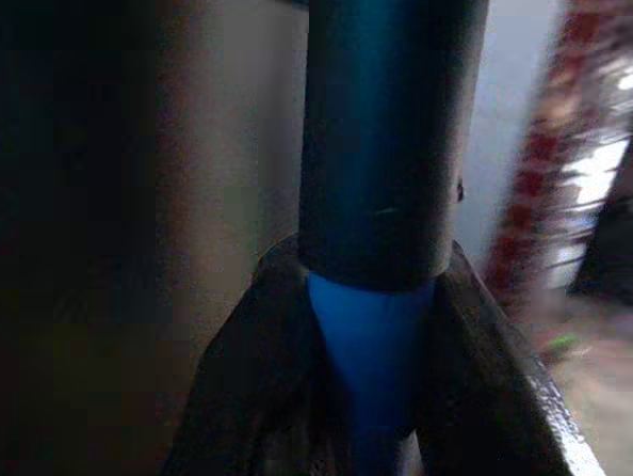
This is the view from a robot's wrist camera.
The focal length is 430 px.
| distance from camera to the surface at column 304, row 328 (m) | 0.06 |
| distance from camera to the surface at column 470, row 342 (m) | 0.06 |
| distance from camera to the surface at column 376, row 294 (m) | 0.06 |
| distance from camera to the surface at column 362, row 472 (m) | 0.07 |
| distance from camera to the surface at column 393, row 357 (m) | 0.07 |
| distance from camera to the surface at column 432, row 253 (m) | 0.06 |
